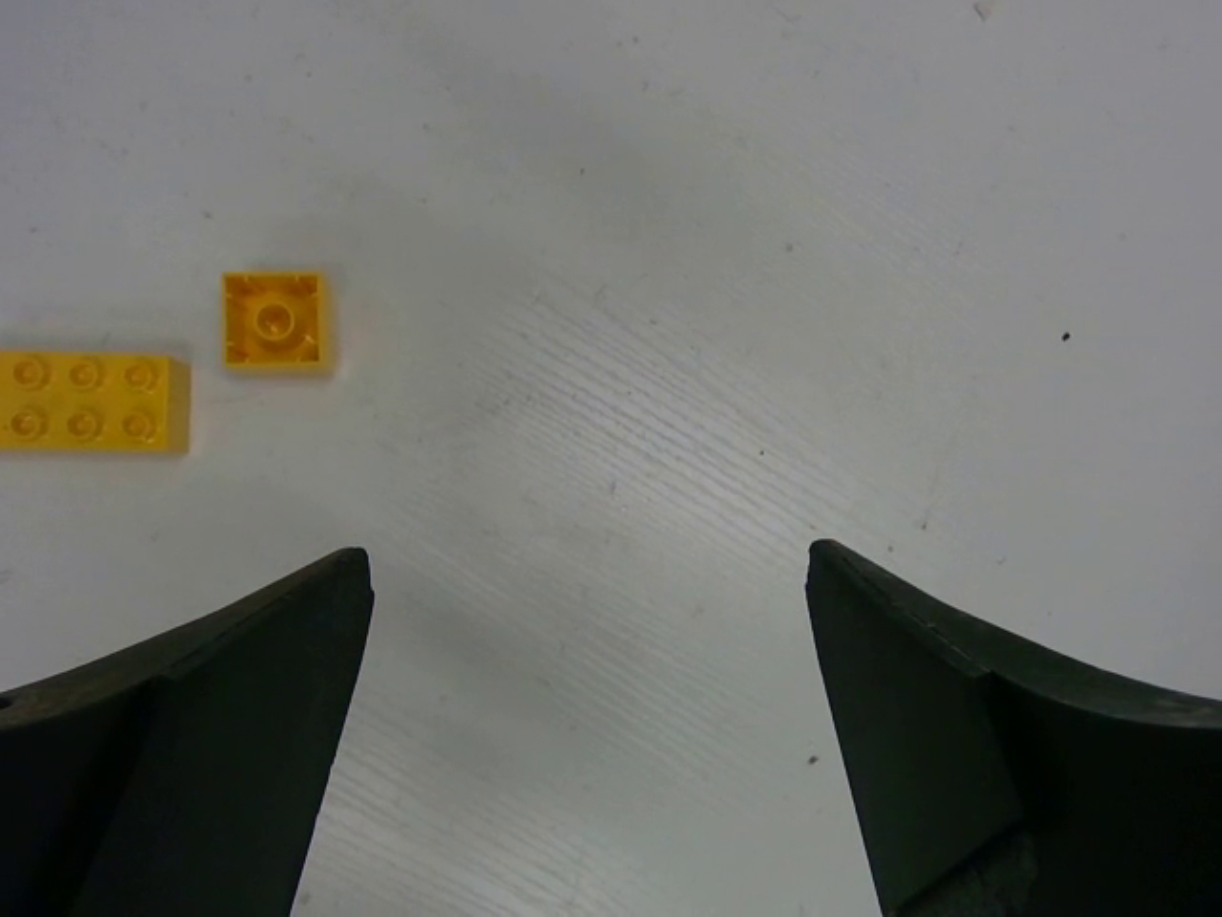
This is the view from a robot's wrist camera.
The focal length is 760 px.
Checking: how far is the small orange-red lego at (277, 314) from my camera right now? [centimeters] It's 25.6 cm away.
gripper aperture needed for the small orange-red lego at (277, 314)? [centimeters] I'd put it at 3.5 cm.
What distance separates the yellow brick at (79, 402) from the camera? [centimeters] Roughly 24.0 cm.
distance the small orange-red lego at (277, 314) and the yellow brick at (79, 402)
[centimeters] It comes to 6.7 cm.
